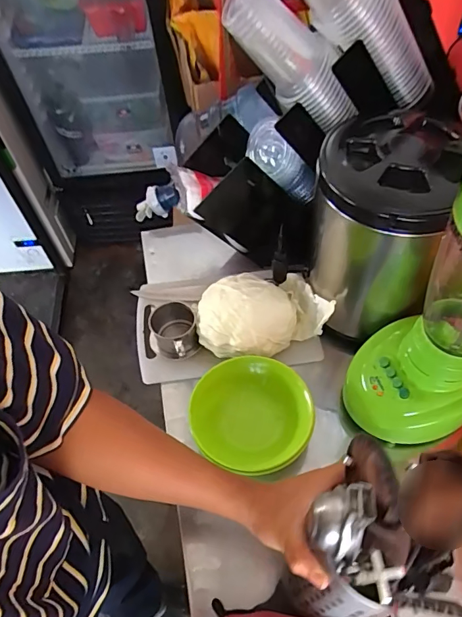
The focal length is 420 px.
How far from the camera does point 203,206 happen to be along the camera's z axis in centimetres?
69.5

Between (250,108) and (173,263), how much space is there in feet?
1.257

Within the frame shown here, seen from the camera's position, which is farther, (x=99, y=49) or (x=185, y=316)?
(x=99, y=49)

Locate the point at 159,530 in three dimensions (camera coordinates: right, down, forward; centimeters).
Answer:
(-23.1, 72.8, 127.4)

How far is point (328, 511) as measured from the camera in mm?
319

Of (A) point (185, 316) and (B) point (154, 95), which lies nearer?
(A) point (185, 316)

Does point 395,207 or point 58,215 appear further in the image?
point 58,215

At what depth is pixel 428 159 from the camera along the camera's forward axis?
1.771ft

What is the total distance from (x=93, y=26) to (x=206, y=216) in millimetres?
1228

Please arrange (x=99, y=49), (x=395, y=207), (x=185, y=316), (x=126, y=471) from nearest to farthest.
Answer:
(x=126, y=471), (x=395, y=207), (x=185, y=316), (x=99, y=49)

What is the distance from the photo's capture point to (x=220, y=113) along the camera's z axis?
97.2cm

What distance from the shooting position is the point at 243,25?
56.4 centimetres

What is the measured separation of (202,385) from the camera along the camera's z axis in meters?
0.614

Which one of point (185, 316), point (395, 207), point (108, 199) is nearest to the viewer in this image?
point (395, 207)

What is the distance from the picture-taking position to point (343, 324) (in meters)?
0.701

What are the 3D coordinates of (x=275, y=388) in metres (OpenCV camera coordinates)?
(0.066, 0.121, 0.593)

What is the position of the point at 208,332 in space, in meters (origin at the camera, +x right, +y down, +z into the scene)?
(-0.032, 0.046, 0.656)

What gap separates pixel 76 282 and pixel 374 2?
5.455 feet

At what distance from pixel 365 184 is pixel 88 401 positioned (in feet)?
1.315

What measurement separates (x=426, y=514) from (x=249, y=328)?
15.28 inches

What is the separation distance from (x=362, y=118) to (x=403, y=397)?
384 millimetres

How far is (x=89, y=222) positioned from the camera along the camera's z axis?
185.2cm

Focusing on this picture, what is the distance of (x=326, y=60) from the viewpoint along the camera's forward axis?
62.3 cm
